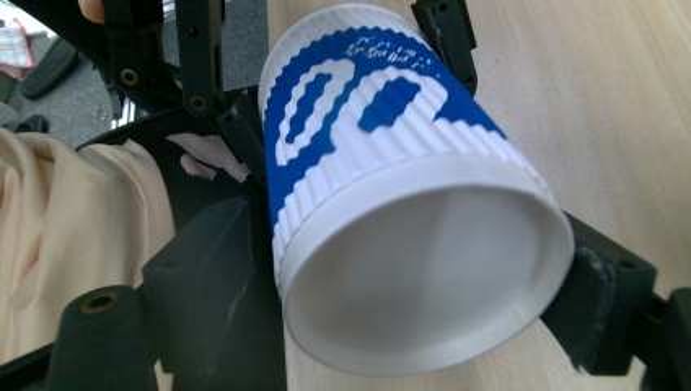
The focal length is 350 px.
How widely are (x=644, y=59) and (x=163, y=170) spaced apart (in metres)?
0.343

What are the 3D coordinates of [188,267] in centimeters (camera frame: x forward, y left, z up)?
(6.5, 2.9, -1.3)

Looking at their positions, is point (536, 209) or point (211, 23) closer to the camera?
point (536, 209)

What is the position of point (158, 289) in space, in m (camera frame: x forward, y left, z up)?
(0.064, 0.034, -0.017)

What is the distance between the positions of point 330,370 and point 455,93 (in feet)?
0.435

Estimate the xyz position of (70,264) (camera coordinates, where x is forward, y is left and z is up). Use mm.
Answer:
(232, 181, -45)

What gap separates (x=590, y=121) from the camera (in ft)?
0.529

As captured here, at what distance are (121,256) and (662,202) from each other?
1.032ft

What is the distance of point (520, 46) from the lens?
18.0 centimetres

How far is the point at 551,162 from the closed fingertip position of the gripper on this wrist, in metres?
0.100

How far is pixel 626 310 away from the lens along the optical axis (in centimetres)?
6.6

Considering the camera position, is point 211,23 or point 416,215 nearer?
point 416,215

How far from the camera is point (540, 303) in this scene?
0.251 feet

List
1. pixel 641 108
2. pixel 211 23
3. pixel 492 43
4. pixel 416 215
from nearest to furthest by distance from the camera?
pixel 416 215 < pixel 211 23 < pixel 641 108 < pixel 492 43

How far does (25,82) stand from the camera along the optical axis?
41.80 inches

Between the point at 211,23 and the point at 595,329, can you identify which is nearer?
the point at 595,329

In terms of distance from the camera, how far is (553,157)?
160 mm

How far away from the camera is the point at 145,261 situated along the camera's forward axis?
27.1 cm

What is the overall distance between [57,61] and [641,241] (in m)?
1.411

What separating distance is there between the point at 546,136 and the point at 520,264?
11.6 cm

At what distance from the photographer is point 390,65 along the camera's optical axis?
74 millimetres

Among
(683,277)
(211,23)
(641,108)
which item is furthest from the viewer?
(641,108)

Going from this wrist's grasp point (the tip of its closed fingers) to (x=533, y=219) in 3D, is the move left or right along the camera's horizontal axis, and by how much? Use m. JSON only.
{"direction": "right", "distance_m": 0.026}

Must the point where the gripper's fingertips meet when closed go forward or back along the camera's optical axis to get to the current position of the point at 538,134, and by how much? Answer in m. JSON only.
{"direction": "forward", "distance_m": 0.053}

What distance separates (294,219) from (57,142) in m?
0.307

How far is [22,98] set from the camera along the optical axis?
1092 millimetres

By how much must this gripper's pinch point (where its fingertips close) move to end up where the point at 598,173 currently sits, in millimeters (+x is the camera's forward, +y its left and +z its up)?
(42, -103, 18)
